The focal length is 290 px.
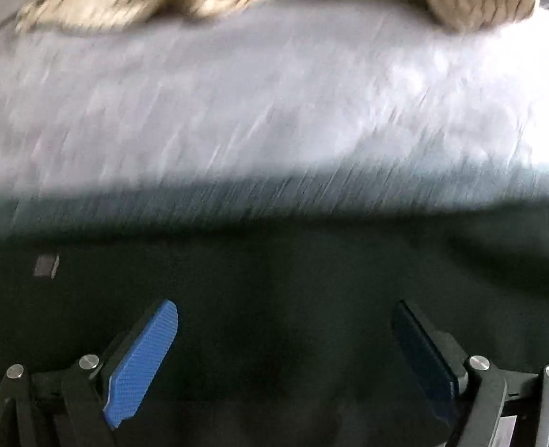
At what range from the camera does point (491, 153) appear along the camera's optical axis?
209 mm

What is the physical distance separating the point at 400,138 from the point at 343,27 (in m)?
0.151

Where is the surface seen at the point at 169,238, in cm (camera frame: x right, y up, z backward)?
(-7.3, -1.0, -19.9)

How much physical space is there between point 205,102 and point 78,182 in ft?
0.440

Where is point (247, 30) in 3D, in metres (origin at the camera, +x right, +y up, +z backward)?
(-0.030, 0.203, -0.266)

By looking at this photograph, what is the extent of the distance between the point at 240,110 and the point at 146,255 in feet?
0.457

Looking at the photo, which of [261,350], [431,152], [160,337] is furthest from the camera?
[431,152]

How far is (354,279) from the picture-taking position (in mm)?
183

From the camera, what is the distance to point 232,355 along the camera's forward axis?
16.6cm

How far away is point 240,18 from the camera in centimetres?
27.3

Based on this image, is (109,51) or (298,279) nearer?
(298,279)

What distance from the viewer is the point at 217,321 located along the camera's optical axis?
6.91 inches

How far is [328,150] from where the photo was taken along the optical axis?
0.724ft

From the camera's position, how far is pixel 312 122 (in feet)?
0.769

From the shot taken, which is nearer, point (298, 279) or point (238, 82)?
point (298, 279)

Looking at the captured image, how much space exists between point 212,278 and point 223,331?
0.035m

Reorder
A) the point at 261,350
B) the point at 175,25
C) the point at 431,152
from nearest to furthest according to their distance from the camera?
the point at 261,350 → the point at 431,152 → the point at 175,25

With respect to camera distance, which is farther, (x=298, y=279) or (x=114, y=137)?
(x=114, y=137)

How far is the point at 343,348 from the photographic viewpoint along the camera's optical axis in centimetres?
16.5

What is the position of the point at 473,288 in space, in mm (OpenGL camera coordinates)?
(140, -46, -173)

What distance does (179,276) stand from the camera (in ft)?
0.614

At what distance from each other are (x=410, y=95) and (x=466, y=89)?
0.256 ft

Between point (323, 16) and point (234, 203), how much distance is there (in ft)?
0.799
